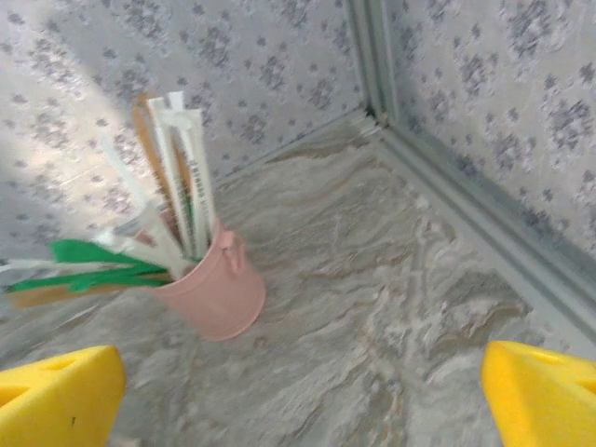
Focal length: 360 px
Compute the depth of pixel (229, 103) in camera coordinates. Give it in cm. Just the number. 51.3
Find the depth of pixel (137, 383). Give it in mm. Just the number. 377
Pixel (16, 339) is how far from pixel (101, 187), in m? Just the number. 0.226
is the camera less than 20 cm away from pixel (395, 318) no
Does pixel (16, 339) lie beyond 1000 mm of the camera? no
